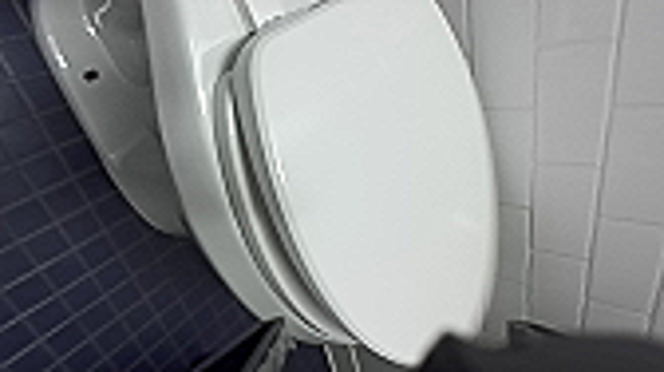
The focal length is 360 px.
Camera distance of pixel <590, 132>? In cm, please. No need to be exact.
49cm
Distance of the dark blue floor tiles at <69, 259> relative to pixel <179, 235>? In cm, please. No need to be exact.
19cm
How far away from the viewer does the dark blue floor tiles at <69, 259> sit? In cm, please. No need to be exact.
57cm
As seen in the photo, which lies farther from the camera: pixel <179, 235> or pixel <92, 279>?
Pixel <179, 235>
